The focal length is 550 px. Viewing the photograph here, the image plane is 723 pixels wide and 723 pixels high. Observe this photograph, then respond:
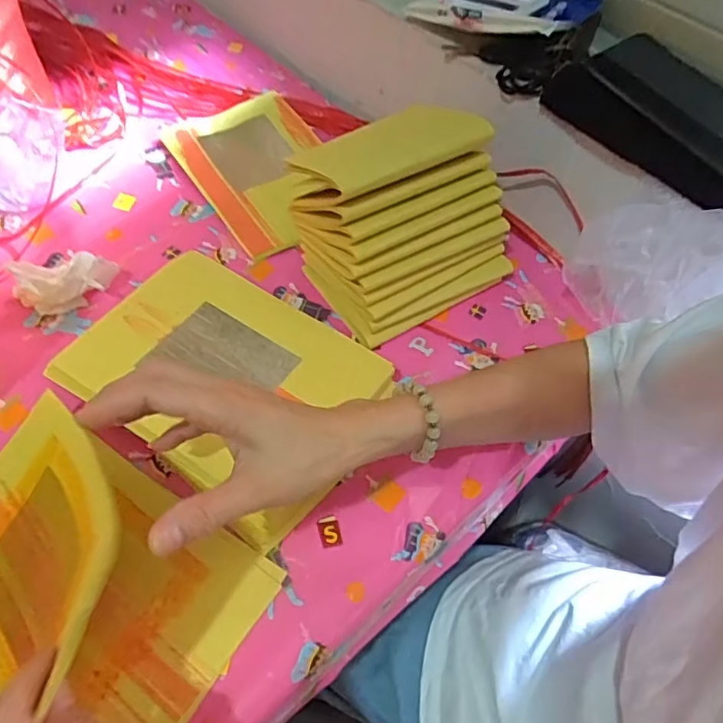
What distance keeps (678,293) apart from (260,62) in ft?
2.007

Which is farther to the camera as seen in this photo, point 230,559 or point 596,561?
point 596,561

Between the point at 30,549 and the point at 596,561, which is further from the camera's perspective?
the point at 596,561

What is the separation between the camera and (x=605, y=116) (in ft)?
1.582

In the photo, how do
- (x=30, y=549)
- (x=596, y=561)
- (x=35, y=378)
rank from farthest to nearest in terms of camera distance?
(x=596, y=561) → (x=35, y=378) → (x=30, y=549)

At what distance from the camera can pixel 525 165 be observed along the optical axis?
0.530m

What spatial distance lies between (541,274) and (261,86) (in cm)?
47.9

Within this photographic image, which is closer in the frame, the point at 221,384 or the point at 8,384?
the point at 221,384

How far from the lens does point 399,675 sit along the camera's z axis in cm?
50.0

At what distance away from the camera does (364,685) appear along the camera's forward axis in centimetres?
51.8

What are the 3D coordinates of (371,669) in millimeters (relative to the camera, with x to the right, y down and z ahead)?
(9, 294, 521)

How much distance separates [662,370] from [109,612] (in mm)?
395

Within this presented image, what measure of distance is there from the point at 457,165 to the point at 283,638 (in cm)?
39.9

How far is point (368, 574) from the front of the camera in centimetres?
39.5

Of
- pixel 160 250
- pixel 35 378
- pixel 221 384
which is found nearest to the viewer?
pixel 221 384

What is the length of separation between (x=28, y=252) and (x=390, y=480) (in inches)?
16.65

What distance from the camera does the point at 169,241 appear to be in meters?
0.565

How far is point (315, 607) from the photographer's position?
1.240ft

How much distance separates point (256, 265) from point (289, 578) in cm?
30.3

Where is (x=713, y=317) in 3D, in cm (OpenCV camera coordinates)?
(21.1, -2.6, 32.7)

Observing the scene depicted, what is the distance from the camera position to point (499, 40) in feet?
1.666

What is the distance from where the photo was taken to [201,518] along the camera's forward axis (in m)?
0.274

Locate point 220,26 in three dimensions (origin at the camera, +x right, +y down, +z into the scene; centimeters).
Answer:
(-20.9, -49.8, 81.1)
